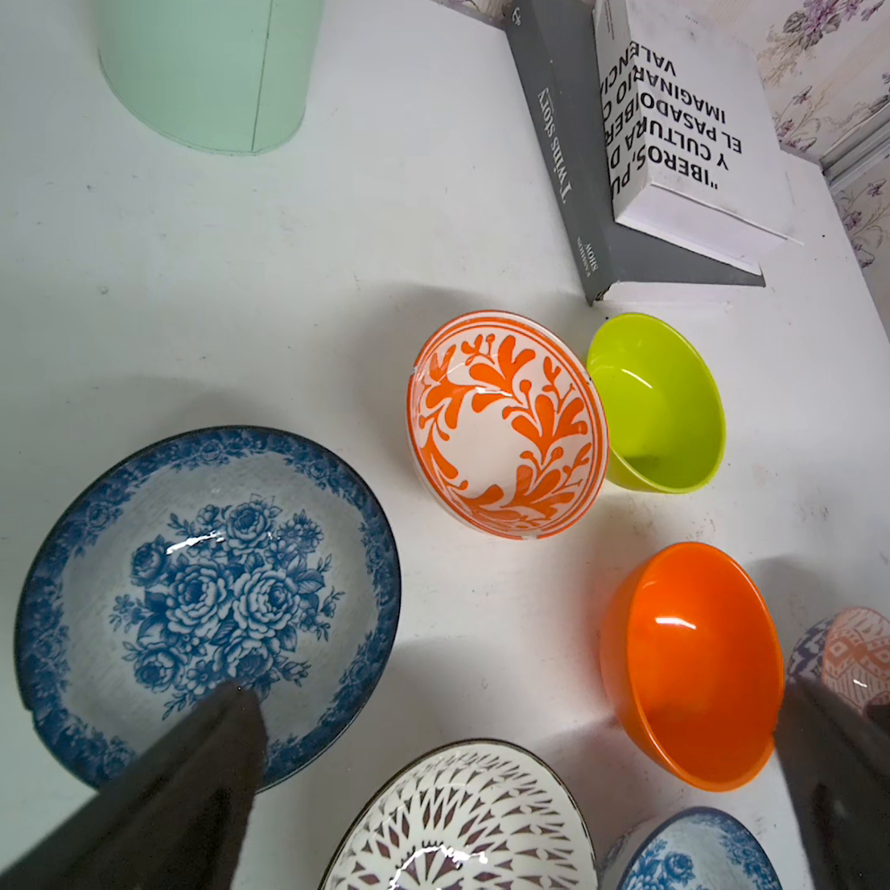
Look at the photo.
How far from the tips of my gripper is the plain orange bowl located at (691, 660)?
27 cm

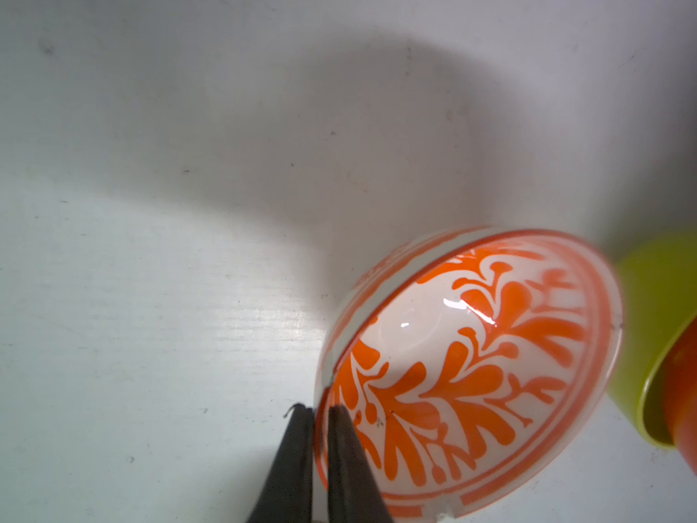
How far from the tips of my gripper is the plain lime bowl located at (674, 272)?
16 cm

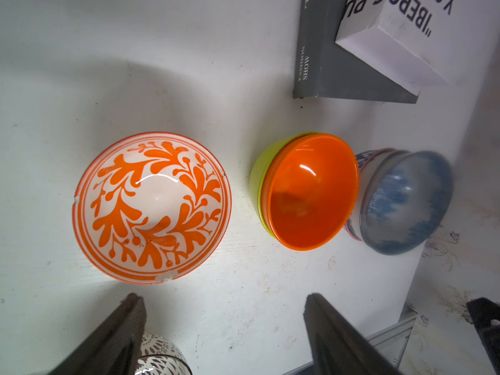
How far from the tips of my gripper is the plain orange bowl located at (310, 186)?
20 cm

